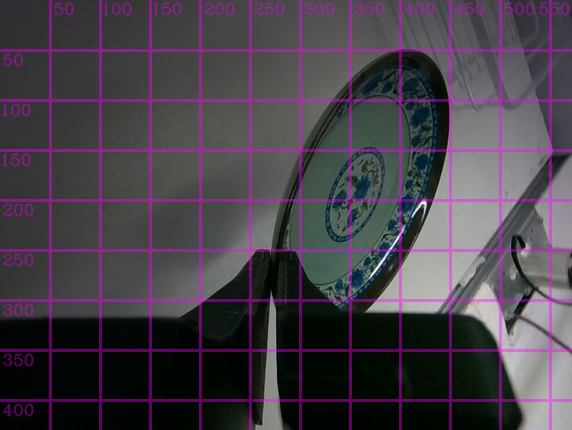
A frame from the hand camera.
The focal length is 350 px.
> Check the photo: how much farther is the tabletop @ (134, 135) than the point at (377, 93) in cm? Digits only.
9.9
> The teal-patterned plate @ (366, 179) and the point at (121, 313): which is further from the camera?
point at (121, 313)
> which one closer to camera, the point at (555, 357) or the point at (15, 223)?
point at (15, 223)
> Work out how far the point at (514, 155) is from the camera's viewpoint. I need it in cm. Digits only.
60.0
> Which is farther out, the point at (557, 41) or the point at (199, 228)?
point at (557, 41)
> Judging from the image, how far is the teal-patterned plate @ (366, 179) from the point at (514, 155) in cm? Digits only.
53.6
